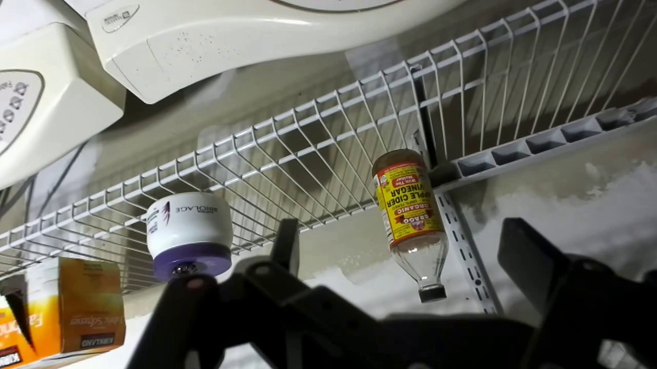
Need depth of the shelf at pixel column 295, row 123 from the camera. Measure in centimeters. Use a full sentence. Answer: The range from the camera to the shelf at pixel column 295, row 123 is 40.2 cm.
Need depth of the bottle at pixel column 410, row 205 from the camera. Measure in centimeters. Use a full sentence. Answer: The range from the camera to the bottle at pixel column 410, row 205 is 44.9 cm.
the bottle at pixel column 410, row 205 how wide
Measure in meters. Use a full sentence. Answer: The breadth of the bottle at pixel column 410, row 205 is about 0.066 m.
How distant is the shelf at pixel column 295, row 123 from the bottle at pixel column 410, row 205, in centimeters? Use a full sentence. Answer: The bottle at pixel column 410, row 205 and the shelf at pixel column 295, row 123 are 16.8 cm apart.
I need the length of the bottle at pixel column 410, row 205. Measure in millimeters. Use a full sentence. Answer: The estimated length of the bottle at pixel column 410, row 205 is 187 mm.
